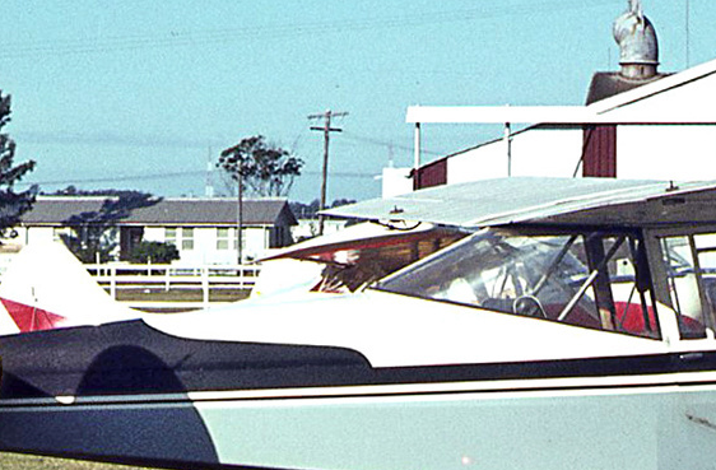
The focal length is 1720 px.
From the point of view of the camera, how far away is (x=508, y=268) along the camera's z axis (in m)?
8.44

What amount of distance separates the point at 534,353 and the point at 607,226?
702 mm

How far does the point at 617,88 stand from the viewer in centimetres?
4521

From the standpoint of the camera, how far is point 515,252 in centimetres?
849

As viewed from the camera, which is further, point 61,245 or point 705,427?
point 61,245

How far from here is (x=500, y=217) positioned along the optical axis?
7.55 meters

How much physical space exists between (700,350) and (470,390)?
112cm

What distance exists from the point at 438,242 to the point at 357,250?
15.9ft

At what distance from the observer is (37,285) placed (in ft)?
30.6

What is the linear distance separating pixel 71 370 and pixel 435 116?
23598mm

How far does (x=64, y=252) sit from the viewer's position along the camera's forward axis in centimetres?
951

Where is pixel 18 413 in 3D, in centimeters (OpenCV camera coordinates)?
(-155, 82, 802)

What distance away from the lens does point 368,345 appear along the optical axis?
26.9 feet

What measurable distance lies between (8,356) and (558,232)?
2.63m

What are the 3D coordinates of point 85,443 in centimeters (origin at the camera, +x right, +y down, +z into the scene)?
(-125, 97, 806)

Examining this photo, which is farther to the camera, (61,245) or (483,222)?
(61,245)

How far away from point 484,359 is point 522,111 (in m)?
22.3

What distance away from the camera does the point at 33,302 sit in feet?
30.4

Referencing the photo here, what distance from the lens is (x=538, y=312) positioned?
8.29 m

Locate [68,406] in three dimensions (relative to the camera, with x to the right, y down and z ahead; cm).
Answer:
(-133, 80, 806)
